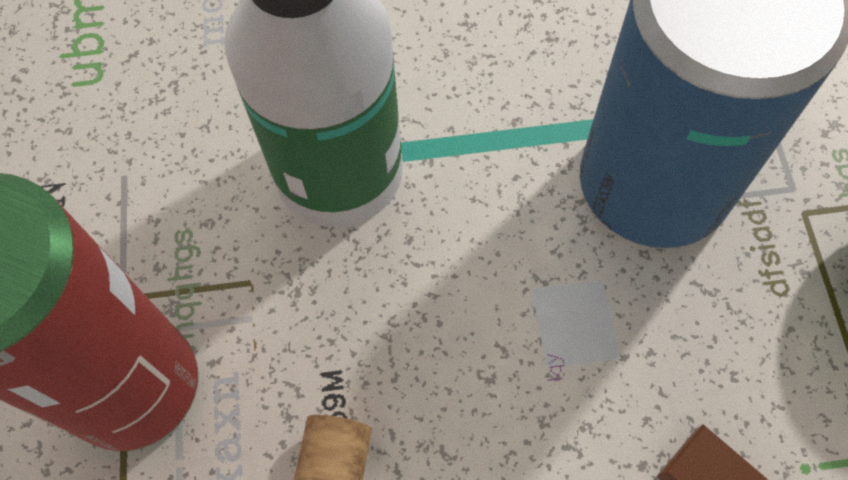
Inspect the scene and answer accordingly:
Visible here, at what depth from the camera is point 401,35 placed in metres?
0.406

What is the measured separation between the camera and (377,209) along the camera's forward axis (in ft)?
1.200

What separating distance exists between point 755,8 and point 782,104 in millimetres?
30

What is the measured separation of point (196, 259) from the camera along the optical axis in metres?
0.362

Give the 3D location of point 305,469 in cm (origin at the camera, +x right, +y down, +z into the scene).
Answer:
(-4.2, 8.1, 30.4)

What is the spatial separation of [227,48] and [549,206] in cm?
15.3

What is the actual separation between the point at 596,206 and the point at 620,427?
3.53 inches

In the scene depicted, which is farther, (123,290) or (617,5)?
(617,5)

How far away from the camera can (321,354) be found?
0.345m

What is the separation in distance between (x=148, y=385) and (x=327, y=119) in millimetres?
108

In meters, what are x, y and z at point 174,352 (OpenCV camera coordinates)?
(-0.089, 0.040, 0.307)

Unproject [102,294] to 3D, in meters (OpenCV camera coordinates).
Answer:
(-0.090, 0.015, 0.242)

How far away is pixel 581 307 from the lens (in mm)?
351

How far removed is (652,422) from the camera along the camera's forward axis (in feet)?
1.088

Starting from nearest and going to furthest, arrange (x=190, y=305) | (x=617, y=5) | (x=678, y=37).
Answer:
(x=678, y=37) → (x=190, y=305) → (x=617, y=5)

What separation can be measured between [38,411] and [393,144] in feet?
0.519

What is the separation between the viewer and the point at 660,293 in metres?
0.352

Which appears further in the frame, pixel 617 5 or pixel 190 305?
pixel 617 5

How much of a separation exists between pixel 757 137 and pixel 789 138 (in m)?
0.119

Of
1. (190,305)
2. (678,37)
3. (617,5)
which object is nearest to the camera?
(678,37)

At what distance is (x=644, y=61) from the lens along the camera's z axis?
0.266m

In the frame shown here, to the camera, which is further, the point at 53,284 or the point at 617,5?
the point at 617,5

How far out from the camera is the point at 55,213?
0.739 ft
